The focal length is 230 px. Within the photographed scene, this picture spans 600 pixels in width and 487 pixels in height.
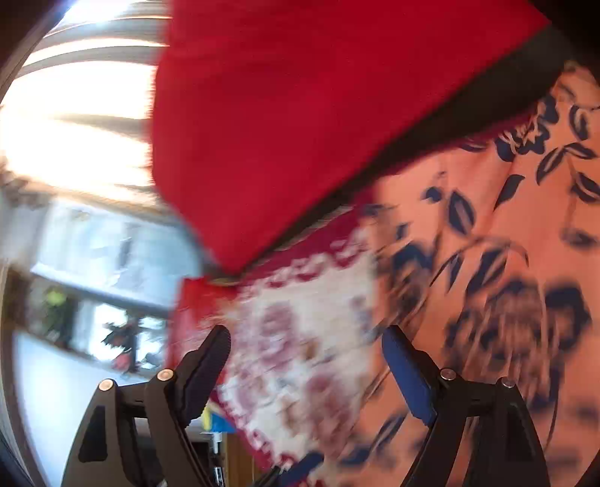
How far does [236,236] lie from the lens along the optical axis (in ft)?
1.86

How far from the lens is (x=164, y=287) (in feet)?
3.85

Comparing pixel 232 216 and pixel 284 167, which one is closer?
pixel 284 167

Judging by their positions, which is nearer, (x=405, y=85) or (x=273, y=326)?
(x=405, y=85)

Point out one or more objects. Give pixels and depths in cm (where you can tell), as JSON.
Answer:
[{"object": "garment", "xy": [506, 243]}, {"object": "red package", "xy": [187, 311], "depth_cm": 60.4}]

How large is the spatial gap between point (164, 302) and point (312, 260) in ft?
3.89

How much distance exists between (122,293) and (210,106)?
124.1cm

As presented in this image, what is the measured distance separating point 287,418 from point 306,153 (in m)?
0.38

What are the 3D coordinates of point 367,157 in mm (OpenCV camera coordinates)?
(71, -121, 235)

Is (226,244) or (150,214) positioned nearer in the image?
(226,244)

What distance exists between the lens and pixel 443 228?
119mm

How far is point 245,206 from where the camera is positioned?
45.1cm

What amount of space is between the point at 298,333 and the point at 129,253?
127.3cm

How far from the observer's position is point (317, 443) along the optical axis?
0.22 m

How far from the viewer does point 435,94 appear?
0.14 m

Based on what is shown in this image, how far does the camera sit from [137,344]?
1317 mm

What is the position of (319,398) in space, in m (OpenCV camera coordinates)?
(0.018, 0.161, 0.242)

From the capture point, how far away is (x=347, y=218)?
0.994 ft
